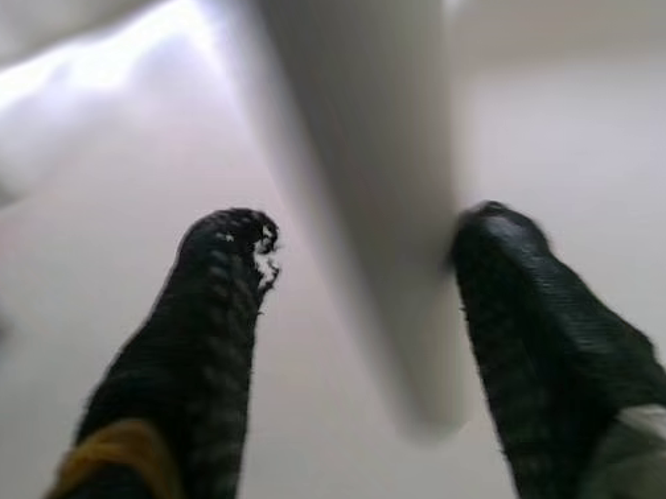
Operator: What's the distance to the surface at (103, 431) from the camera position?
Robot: 7.3 centimetres
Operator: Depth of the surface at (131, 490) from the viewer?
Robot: 6.8 centimetres
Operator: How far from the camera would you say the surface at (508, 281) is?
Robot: 7.6 centimetres
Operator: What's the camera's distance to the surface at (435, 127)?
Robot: 8.0 centimetres
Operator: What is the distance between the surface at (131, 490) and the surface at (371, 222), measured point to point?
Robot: 5.0 centimetres
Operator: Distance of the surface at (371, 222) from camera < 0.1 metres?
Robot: Yes
